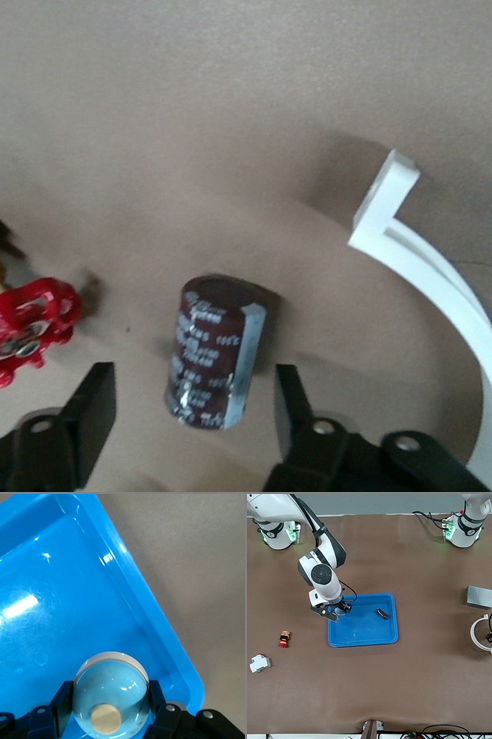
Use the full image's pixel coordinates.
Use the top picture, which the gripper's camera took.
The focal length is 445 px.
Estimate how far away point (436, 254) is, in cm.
13.1
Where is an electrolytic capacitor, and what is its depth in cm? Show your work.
Pixel: (216, 350)
Edges: (189, 426), (235, 278)
Span in pixels = sqrt((235 - 189)**2 + (426 - 278)**2) = 155 px
Real span ~ 5.1 cm
Distance from the camera = focal length * real span / span in pixels = 445 * 5.1 / 155 = 14.6 cm
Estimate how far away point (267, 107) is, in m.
0.141
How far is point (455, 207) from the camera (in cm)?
13.3
